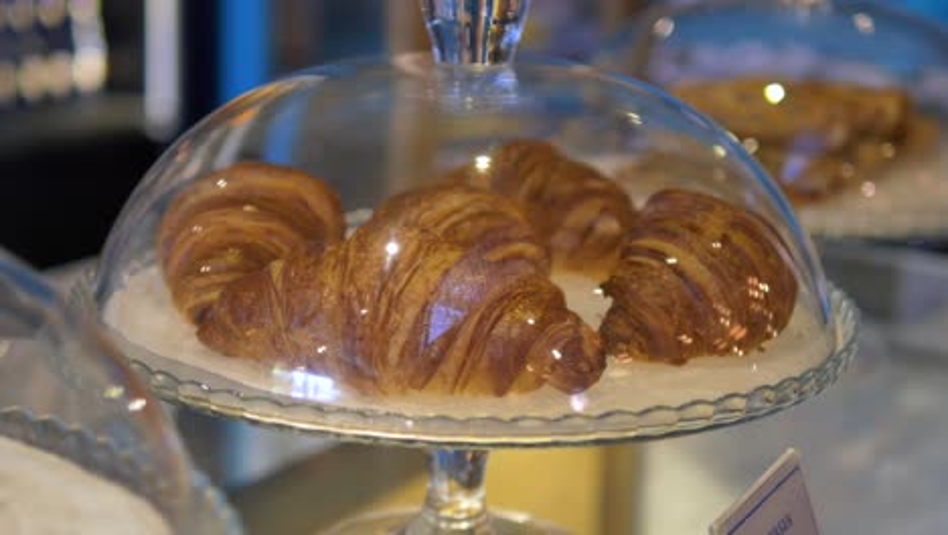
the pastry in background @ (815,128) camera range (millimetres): 1293
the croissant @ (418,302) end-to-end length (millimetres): 136
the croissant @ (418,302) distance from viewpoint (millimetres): 762
